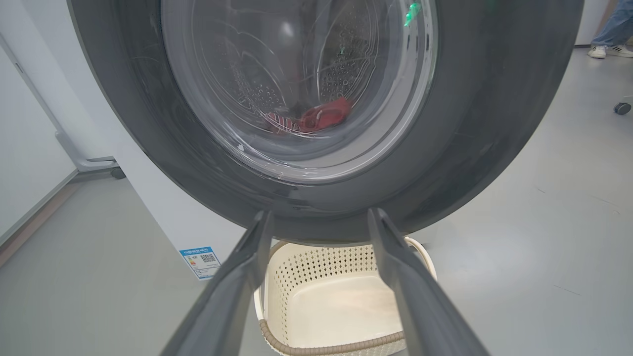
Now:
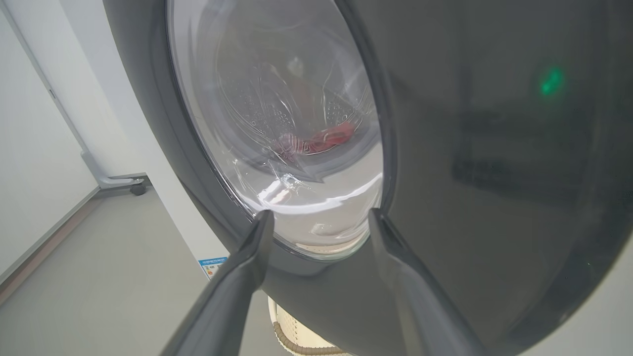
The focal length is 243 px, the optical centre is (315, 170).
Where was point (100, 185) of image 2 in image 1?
[78, 167]
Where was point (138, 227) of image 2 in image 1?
[119, 213]
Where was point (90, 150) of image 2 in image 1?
[65, 130]
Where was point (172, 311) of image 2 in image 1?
[154, 303]
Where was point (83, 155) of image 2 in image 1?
[57, 136]
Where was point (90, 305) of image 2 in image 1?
[67, 297]
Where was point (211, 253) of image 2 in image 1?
[193, 244]
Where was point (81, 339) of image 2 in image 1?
[58, 333]
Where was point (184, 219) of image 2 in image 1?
[160, 208]
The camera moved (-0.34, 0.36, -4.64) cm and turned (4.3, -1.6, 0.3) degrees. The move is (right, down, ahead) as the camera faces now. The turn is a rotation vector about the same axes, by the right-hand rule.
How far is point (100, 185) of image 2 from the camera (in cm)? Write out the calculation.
Same point in image 1: (78, 167)
Lens distortion: too large to triangulate
Depth: about 99.8 cm
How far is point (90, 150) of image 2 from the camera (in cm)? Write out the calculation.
Same point in image 1: (65, 130)
Lens distortion: too large to triangulate
Depth: about 94.8 cm
